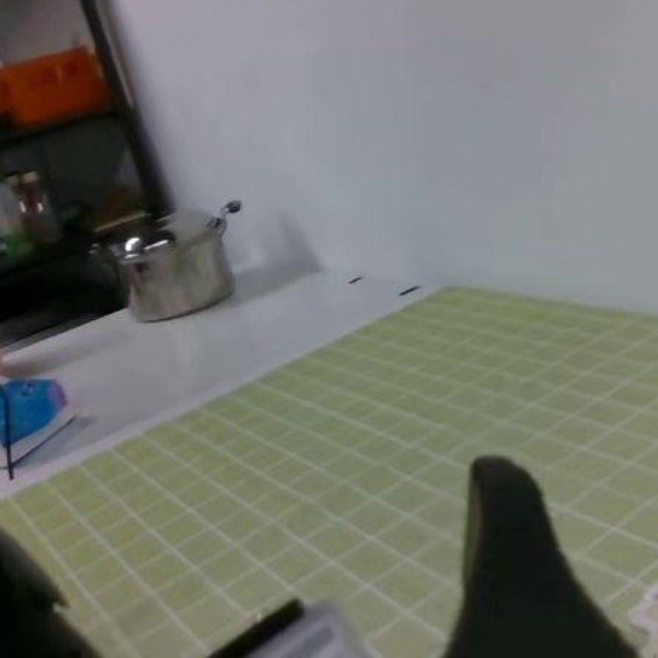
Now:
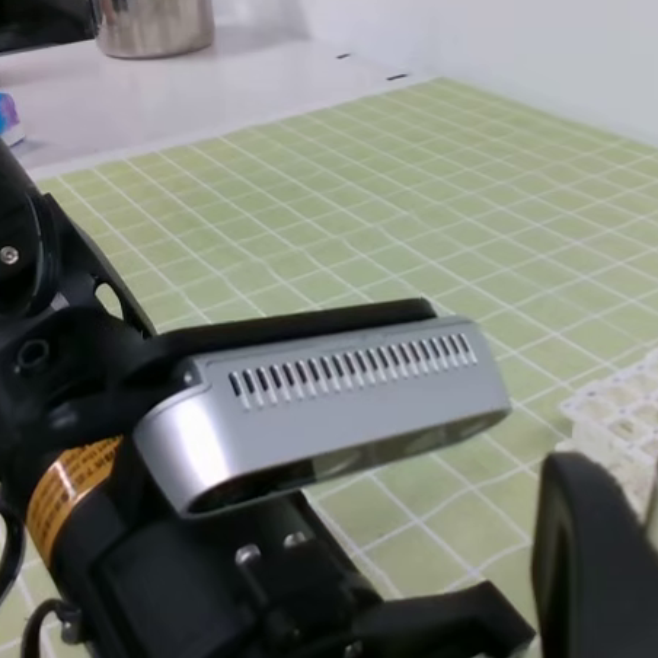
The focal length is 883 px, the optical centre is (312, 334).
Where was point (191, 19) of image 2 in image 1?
[210, 275]
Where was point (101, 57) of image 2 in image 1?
[134, 324]
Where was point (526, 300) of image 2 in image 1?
[575, 498]
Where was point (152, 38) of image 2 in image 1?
[178, 299]
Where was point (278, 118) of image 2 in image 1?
[305, 353]
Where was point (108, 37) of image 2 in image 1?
[138, 305]
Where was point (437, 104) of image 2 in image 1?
[450, 311]
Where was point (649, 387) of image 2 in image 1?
out of view
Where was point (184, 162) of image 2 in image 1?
[223, 413]
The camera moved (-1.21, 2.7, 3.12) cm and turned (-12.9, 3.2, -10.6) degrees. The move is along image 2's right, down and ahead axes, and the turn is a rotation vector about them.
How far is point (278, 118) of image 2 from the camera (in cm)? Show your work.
In image 1: (305, 353)
Lens distortion: small
Without the rotation = (305, 353) rotated by (12.9, -3.2, 10.6) degrees = (270, 146)
Parallax in y = 146 - 118 = 28 px
Pixels from centre = 146 - 334 = -188 px
Depth = (focal length * move down - pixels from centre * move ahead) / parallax = (883 * 2.7 - (-188) * 3.12) / 28 = (2384.1 - (-586.56)) / 28 = 2970.66 / 28 = 106.1 cm
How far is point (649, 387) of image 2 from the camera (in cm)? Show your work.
In image 1: out of view, so can't triangulate
Depth by eye ≈ 46.6 cm
